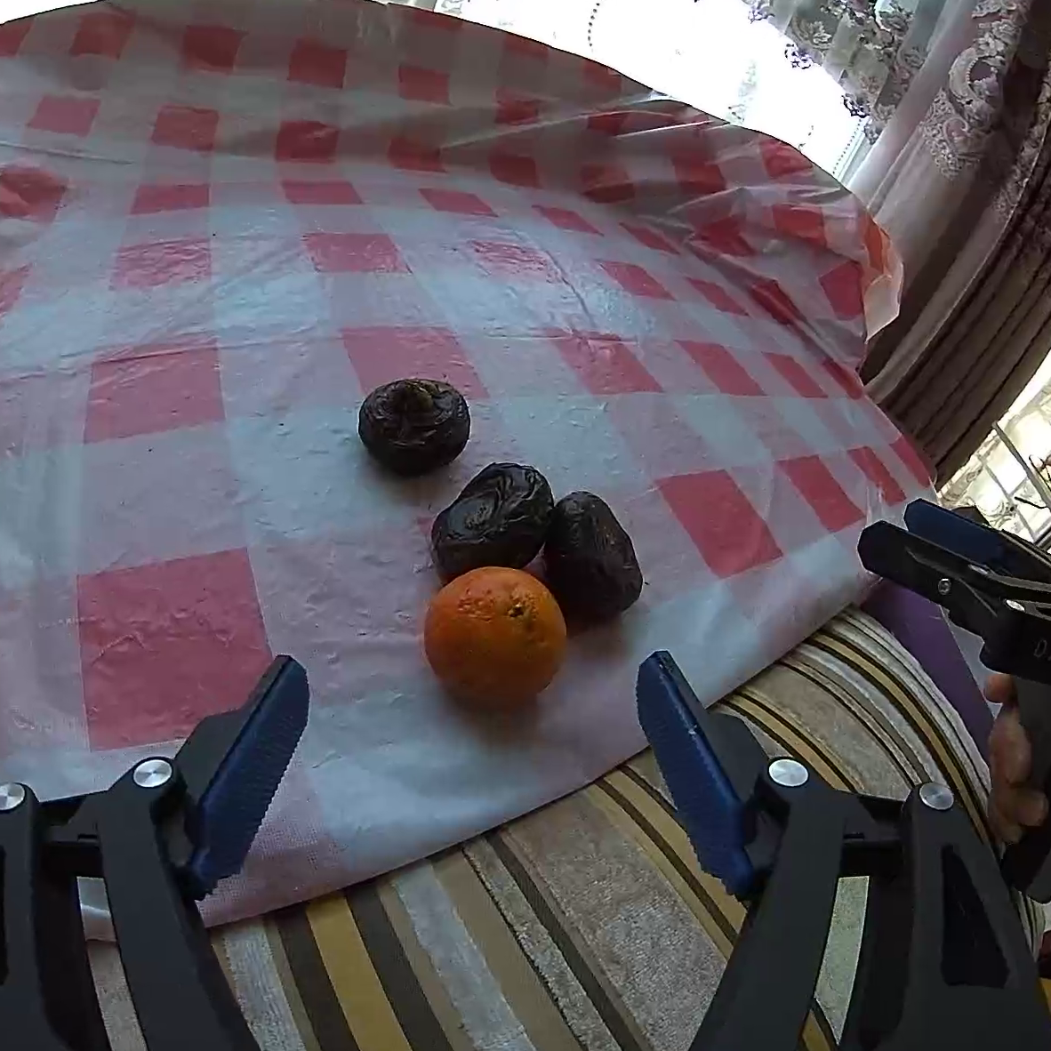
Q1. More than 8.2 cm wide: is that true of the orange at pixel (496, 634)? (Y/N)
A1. N.

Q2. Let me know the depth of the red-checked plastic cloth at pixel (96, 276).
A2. 21.7 cm.

